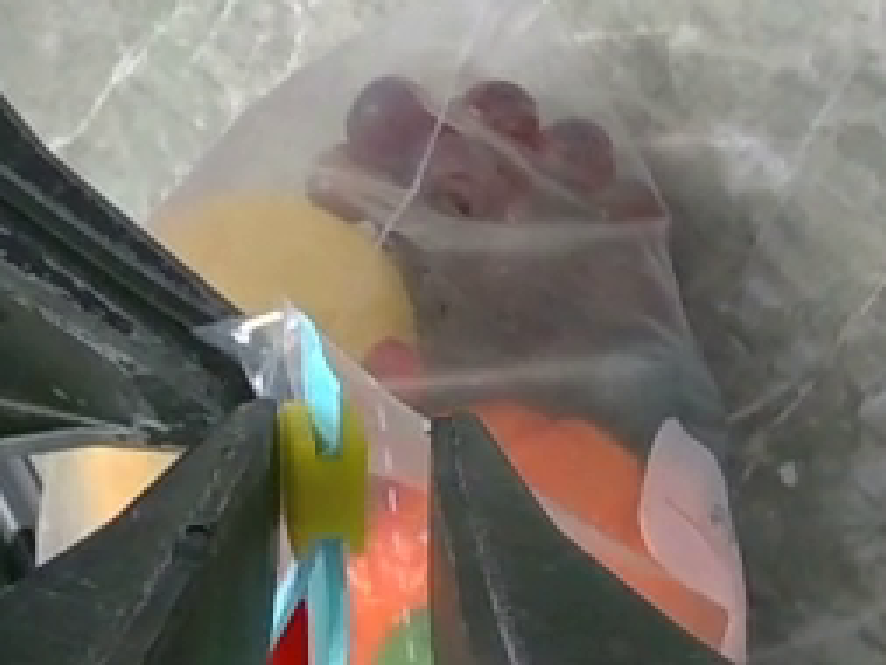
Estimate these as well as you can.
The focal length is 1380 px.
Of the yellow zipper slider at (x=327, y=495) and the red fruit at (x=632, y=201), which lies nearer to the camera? yellow zipper slider
